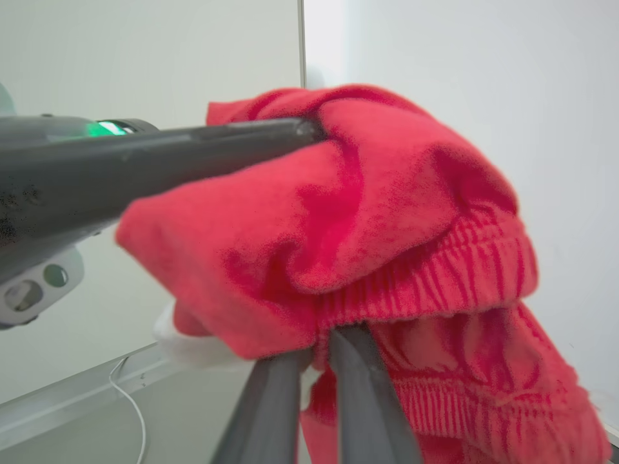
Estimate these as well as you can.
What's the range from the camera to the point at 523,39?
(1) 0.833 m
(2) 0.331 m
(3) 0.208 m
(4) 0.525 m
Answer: (4) 0.525 m
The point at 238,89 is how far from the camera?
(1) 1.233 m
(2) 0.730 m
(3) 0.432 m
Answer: (2) 0.730 m
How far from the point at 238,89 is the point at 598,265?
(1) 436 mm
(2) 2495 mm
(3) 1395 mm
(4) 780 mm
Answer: (4) 780 mm
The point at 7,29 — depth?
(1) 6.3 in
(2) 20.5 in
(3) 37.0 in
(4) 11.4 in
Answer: (2) 20.5 in
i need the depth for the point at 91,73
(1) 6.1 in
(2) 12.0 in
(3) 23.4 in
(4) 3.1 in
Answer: (3) 23.4 in
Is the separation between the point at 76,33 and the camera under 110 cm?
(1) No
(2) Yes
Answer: (2) Yes
